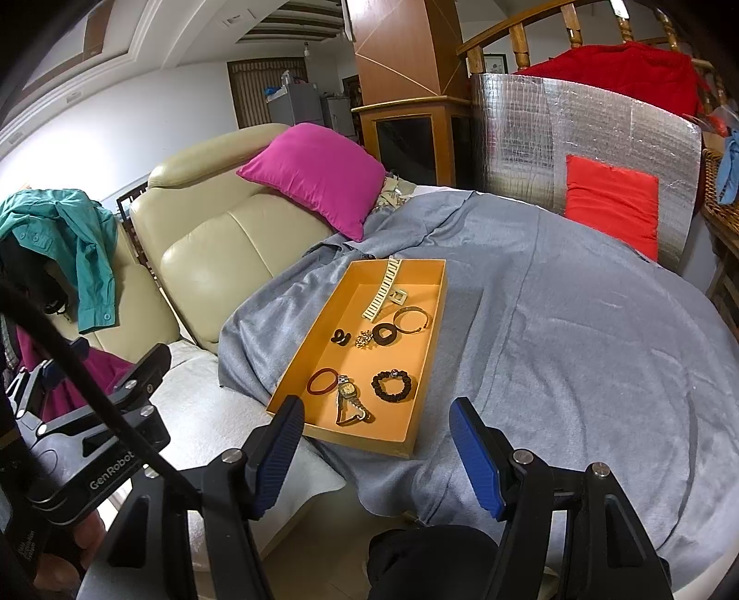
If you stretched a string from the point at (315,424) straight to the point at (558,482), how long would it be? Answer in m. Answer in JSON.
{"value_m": 0.362}

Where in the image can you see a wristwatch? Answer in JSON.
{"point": [348, 393]}

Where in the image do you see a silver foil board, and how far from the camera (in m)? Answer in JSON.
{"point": [577, 152], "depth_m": 0.736}

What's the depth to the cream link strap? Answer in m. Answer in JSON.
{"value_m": 0.517}

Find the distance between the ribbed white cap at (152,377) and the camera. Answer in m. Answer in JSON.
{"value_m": null}

